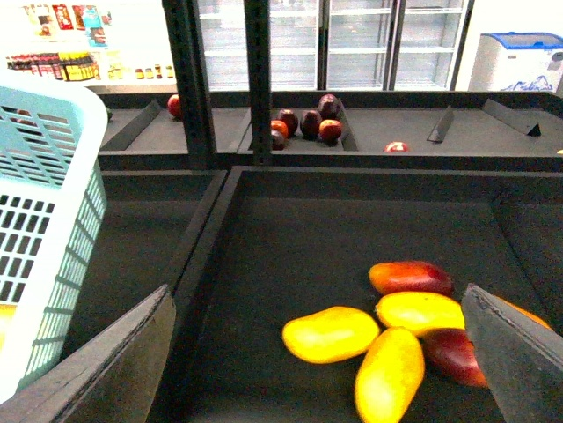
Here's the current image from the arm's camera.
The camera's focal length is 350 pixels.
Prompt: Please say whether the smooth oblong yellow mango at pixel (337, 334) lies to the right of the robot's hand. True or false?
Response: true

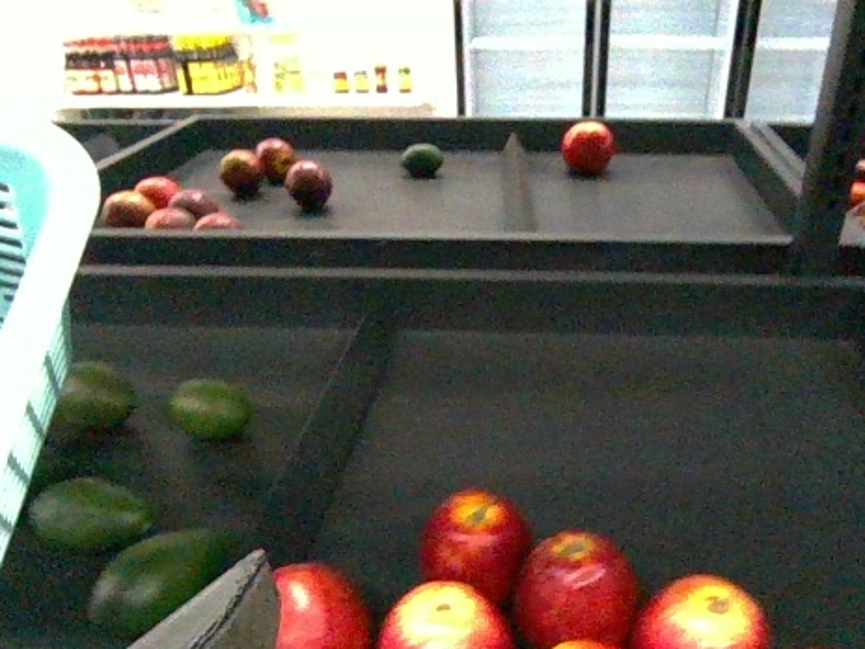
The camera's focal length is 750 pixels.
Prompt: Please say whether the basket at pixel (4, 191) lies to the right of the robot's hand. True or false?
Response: false

